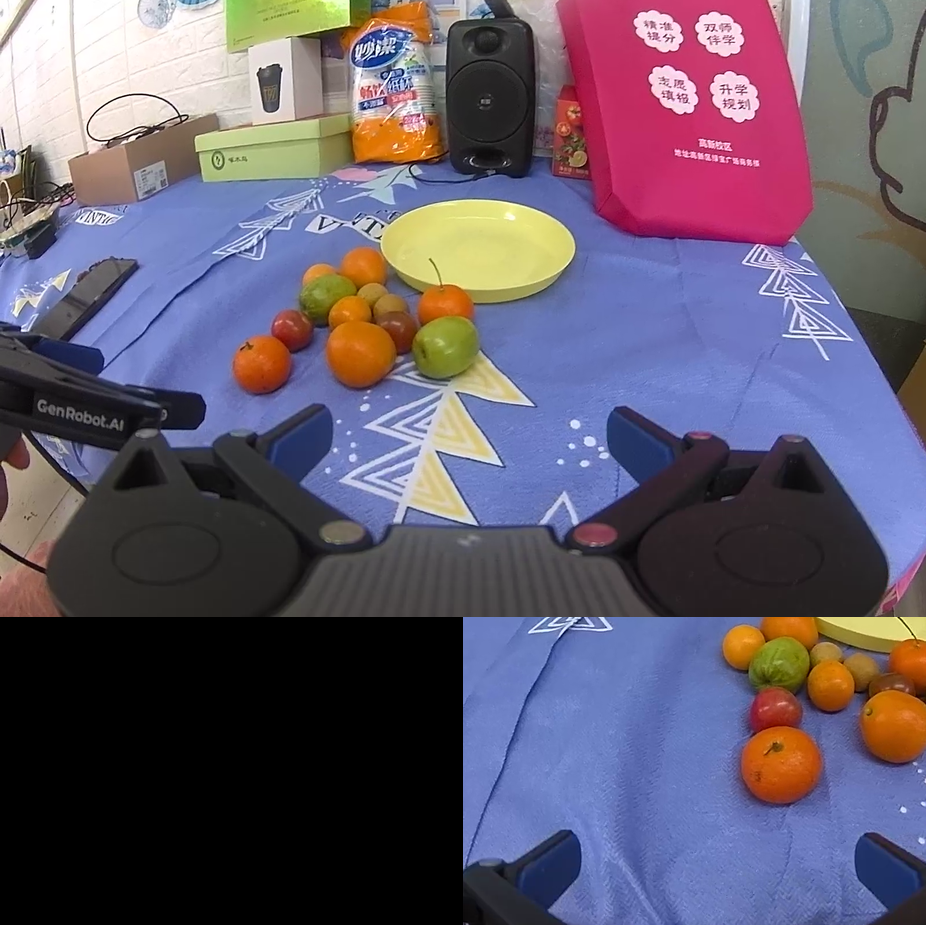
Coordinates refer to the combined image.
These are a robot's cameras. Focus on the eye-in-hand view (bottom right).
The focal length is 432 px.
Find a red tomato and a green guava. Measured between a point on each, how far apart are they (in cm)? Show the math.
Red tomato: at (776, 709), depth ≈ 25.3 cm
Green guava: at (778, 664), depth ≈ 27.8 cm
Gap across the image ≈ 3.2 cm
Depth gap = 27.8 - 25.3 = 2.5 cm
Distance = √(gap across the image² + depth gap²) = √(3.2² + 2.5²) = 4.1 cm
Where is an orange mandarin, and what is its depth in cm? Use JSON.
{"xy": [780, 764], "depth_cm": 22.0}
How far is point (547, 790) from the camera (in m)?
0.243
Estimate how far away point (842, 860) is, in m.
0.204
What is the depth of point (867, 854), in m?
0.123
